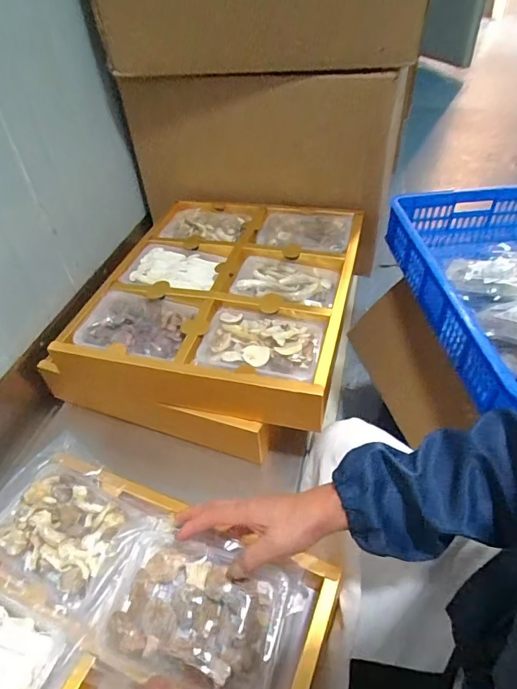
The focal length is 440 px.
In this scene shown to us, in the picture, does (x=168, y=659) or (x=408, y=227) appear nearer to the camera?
(x=168, y=659)

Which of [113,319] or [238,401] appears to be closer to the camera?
[238,401]

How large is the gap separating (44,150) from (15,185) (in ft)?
0.27

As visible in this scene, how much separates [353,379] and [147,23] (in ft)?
2.98

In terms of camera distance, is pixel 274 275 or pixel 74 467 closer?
pixel 74 467

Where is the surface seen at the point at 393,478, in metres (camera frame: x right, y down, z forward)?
(0.120, 0.120, 0.393)

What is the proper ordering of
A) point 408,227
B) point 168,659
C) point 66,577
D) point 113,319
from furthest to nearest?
1. point 408,227
2. point 113,319
3. point 66,577
4. point 168,659

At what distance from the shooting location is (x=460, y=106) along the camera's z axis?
7.603ft

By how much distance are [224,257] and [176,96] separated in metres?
0.32

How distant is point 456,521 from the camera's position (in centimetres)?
37.5

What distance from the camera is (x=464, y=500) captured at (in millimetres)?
376

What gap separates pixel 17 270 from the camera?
0.67m

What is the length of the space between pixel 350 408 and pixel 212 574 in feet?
2.42

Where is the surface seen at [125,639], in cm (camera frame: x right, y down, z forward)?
(-12.0, 26.6, 39.6)

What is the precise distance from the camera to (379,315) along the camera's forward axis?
94.9cm

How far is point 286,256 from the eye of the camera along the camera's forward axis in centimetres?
73.6

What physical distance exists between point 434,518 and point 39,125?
2.474 ft

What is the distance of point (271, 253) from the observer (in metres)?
0.74

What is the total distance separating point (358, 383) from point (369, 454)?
0.79 m

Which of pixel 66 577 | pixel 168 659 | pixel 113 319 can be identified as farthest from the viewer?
pixel 113 319

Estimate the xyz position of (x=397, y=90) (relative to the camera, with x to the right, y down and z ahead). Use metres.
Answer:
(0.242, -0.440, 0.763)

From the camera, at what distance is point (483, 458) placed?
0.38 m

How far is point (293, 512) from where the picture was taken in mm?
399
